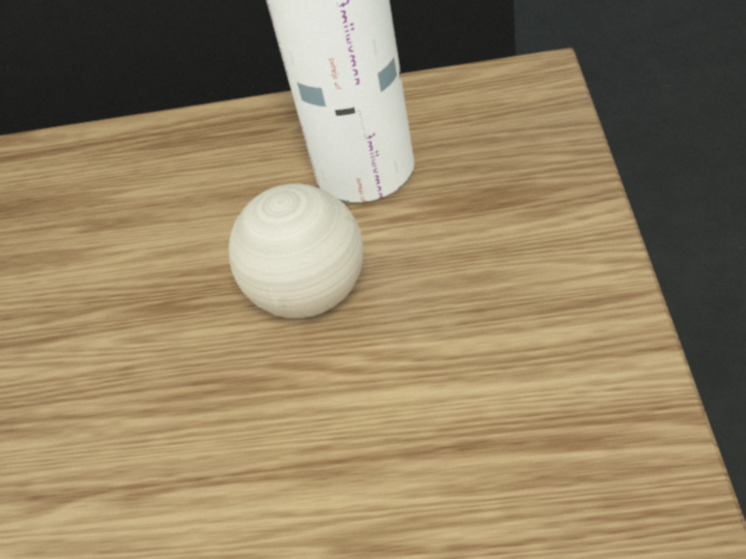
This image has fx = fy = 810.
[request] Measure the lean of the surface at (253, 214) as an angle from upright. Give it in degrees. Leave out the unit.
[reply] 65
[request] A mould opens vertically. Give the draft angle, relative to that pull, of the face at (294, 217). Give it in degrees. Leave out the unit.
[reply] 68
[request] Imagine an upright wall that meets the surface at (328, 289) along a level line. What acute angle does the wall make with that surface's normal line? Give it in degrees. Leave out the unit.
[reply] 90
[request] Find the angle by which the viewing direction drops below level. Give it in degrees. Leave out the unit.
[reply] 47
